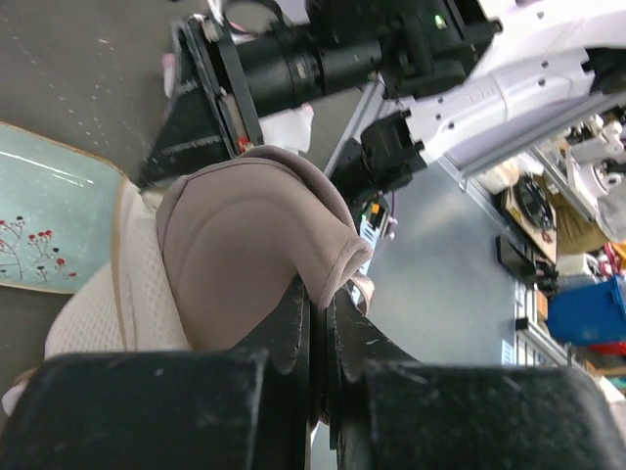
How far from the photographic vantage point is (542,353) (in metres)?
0.802

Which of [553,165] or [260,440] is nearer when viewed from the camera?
[260,440]

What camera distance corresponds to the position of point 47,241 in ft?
1.064

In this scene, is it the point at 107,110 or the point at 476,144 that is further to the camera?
the point at 476,144

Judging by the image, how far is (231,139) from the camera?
271 millimetres

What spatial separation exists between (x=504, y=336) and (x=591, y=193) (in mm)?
821

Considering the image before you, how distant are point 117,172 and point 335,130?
371 millimetres

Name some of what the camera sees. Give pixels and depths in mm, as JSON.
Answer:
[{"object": "bra cup", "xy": [245, 246], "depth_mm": 136}]

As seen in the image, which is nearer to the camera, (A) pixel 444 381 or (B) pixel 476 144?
(A) pixel 444 381

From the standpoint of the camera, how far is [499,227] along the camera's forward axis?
2.904 feet

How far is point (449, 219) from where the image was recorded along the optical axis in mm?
759

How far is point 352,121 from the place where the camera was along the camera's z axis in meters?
0.680

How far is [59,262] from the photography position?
0.323 metres

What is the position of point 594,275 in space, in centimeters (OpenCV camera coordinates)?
(207.9, 30.0, 284.4)

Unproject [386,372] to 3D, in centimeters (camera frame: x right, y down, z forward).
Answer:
(0.6, 1.2, 3.4)

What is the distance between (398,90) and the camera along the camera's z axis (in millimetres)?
290

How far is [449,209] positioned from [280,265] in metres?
0.708

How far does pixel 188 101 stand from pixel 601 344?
312.1 cm
